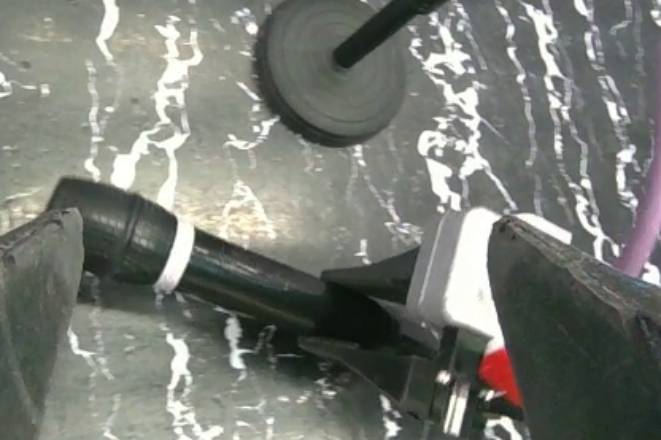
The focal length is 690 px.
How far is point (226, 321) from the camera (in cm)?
39.7
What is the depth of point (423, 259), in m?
0.246
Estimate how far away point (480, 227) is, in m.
0.231
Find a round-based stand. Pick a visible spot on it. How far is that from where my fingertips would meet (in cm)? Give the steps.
Where the fingertips would meet: pixel (281, 230), depth ≈ 14.9 cm
Round-based stand: pixel (336, 105), depth ≈ 44.8 cm
Ahead = object depth − fingertip depth = 44.8 − 14.9 = 29.9 cm
Right of the fingertips ≈ 3.1 cm
Down from the fingertips ≈ -4.5 cm
Straight-line distance = √(ahead² + right² + down²) = √(29.9² + 3.1² + (-4.5)²) = 30.4 cm
